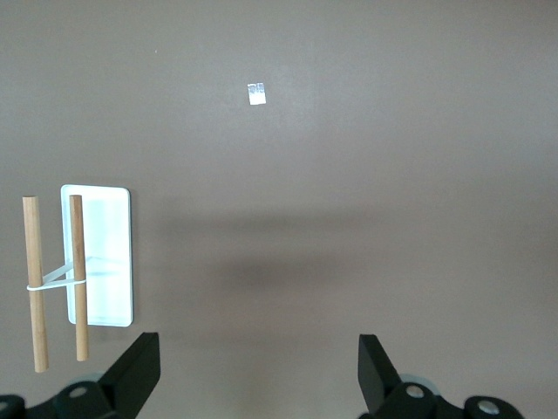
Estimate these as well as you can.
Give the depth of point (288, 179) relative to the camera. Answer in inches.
Maybe 21.7 inches.
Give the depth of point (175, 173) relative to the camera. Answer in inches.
Maybe 21.5 inches.
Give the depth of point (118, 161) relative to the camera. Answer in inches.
Maybe 21.3 inches.
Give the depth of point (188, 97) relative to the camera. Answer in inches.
Maybe 20.6 inches.
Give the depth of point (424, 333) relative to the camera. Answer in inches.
Maybe 23.8 inches.
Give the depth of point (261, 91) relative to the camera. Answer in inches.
Maybe 20.6 inches.
